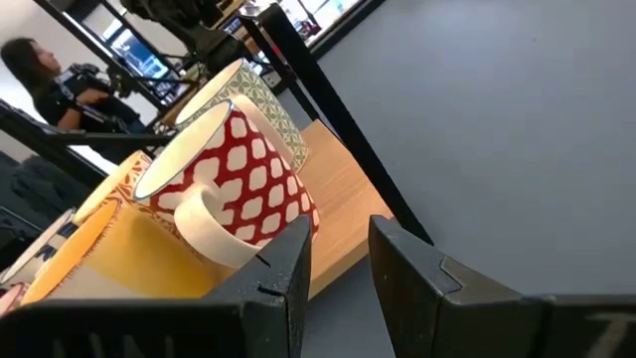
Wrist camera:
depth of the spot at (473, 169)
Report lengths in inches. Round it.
10 in.
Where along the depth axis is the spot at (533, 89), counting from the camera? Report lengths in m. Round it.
0.28 m.
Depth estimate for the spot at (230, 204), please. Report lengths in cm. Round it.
18 cm.
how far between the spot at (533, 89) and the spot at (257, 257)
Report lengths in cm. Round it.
30 cm.
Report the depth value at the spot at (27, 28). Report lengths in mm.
1675 mm.
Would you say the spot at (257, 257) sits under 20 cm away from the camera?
Yes.
